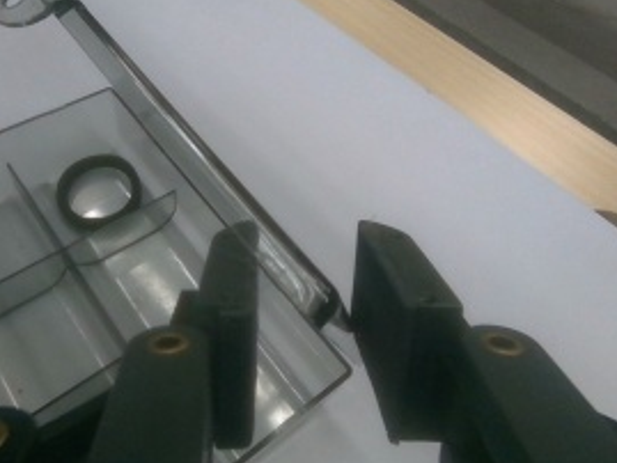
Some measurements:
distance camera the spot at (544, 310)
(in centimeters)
27.8cm
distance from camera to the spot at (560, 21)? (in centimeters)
183.7cm
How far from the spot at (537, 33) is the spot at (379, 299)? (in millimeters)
1982mm
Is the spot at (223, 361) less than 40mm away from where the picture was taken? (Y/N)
N
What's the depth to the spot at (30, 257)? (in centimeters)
23.6cm
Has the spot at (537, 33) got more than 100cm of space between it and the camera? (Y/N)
Y
